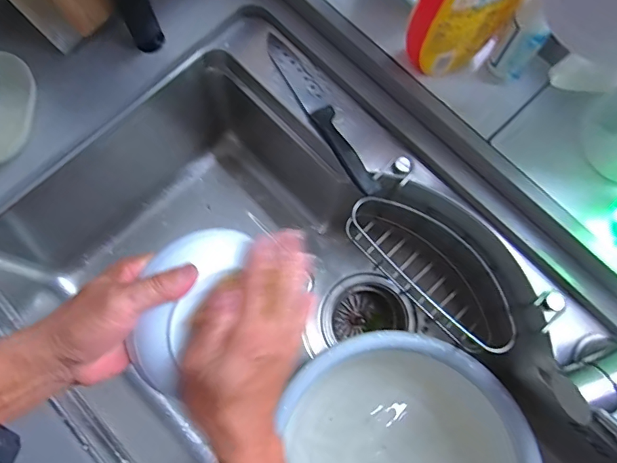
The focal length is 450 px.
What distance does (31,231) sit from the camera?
0.526 m

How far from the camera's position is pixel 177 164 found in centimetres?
65.9

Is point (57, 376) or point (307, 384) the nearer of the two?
point (57, 376)

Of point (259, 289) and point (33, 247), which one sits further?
point (33, 247)

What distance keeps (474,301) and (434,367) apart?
0.365ft

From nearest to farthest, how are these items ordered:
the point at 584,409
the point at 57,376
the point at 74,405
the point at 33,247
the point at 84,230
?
the point at 57,376 → the point at 584,409 → the point at 74,405 → the point at 33,247 → the point at 84,230

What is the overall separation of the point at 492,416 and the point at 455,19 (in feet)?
1.488

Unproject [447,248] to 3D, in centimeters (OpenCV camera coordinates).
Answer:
(17.8, 2.2, 58.0)

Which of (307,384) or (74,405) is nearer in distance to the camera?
(74,405)

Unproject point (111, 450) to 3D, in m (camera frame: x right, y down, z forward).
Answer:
(-0.201, 0.223, 0.434)

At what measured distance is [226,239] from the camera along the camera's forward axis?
37.1 cm

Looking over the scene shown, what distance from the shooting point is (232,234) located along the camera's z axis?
377 millimetres

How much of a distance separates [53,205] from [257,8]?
34.6cm

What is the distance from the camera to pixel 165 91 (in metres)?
0.531

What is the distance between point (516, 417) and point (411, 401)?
129mm

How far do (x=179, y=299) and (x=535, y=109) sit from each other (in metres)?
0.407

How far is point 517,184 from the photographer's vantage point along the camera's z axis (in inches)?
18.61

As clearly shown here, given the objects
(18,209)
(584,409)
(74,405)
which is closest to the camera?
(584,409)

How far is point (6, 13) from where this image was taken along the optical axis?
505 mm

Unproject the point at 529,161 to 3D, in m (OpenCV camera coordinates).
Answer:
(0.225, -0.071, 0.473)

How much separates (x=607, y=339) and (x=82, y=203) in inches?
24.17

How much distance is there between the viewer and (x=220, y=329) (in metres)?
0.329

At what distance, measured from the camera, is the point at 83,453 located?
1.312 feet
